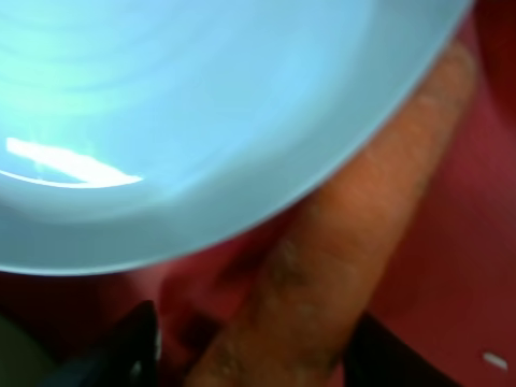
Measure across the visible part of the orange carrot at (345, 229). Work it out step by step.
Physical size ≈ 2.2 cm
Endpoints: (305, 202), (389, 258)
Apparent size = √((389 − 305)² + (258 − 202)²) = 101 px
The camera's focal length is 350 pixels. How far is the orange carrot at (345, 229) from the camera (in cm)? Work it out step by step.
Distance = focal length × physical size ÷ apparent size = 350 × 2.2 ÷ 101 = 7.6 cm
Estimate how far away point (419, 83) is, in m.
0.069
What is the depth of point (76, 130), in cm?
9.2
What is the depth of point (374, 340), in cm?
7.2
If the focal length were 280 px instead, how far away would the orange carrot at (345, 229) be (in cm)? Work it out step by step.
Distance = focal length × physical size ÷ apparent size = 280 × 2.2 ÷ 101 = 6.1 cm
